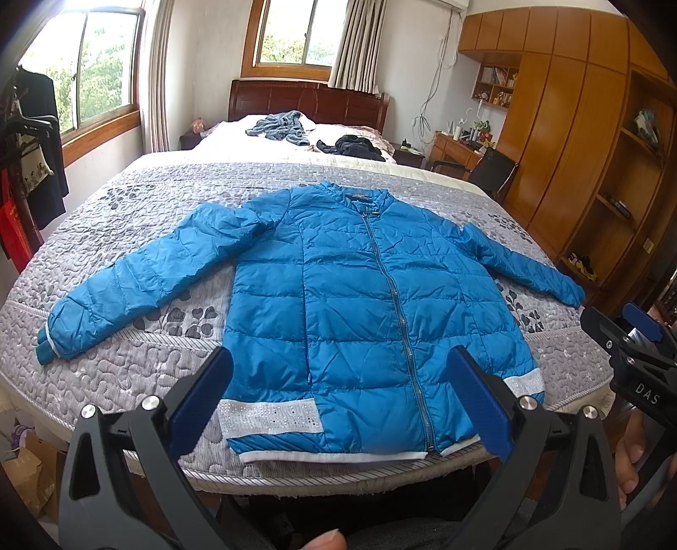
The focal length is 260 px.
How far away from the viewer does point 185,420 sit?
0.215 feet

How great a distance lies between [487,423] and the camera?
0.072 meters

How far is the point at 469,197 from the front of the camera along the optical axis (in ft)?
2.742

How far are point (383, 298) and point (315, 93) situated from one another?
2.911 metres

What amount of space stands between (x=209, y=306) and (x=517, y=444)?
36.6 centimetres

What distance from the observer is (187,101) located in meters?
2.031

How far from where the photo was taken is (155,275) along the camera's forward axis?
0.329m

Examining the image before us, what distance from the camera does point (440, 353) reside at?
313 millimetres

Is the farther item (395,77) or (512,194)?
(395,77)

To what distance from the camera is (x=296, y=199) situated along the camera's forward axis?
0.546 m

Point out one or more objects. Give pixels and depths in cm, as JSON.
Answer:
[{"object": "dark garment", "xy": [357, 148], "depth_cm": 101.4}, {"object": "grey-blue garment", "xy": [279, 129], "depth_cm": 214.3}, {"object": "grey quilted bed", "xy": [127, 372], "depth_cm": 22.7}]

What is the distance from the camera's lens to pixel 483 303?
1.304 feet

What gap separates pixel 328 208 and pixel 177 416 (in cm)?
52.9

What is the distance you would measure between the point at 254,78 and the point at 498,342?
10.386 ft

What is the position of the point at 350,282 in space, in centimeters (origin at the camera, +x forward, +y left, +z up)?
(36.9, -1.6, -0.6)

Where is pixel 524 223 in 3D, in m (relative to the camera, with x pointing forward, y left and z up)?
(1.601, -1.416, 0.417)

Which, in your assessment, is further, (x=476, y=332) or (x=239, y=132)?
(x=239, y=132)

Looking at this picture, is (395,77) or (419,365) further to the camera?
(395,77)
